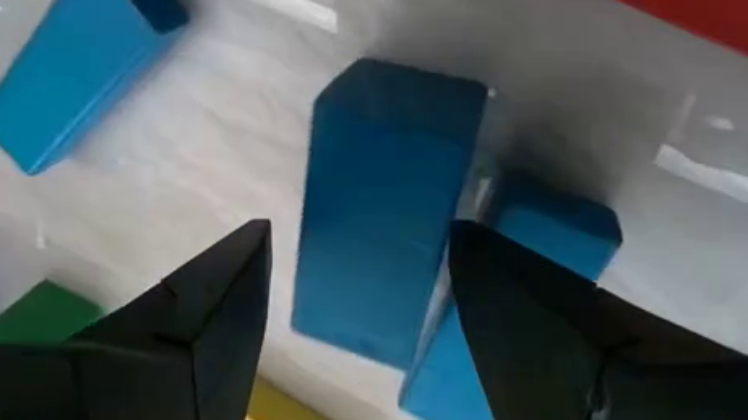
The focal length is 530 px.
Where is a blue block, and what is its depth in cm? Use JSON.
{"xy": [398, 114], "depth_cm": 9.4}
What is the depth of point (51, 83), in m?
0.14
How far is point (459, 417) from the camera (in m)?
0.13
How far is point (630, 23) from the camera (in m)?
0.10
